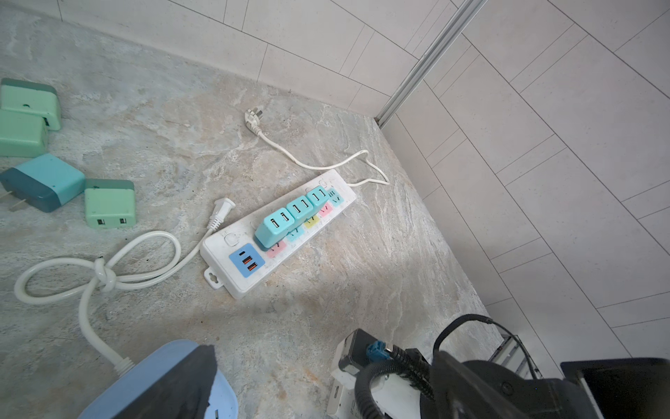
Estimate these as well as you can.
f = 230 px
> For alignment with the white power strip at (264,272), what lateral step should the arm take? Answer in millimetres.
Left: 77 mm.
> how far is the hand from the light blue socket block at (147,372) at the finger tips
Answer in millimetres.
183 mm.
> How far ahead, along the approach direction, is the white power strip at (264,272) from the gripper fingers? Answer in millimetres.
173 mm.
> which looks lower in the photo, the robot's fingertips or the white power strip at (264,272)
The robot's fingertips.
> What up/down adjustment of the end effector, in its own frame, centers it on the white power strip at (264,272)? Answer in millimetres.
Down: 102 mm.
